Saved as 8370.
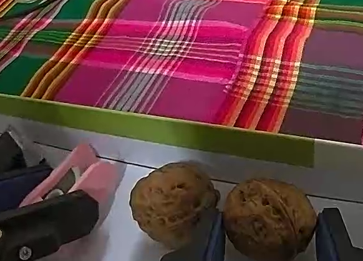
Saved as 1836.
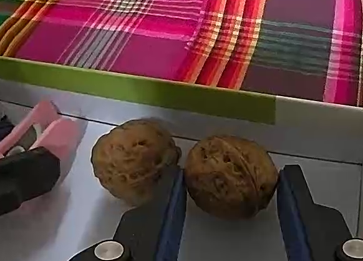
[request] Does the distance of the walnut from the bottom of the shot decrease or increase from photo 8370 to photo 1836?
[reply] Increase.
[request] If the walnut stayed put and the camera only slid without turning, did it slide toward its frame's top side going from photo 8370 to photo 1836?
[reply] No.
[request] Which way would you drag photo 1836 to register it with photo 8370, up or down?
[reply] Down.
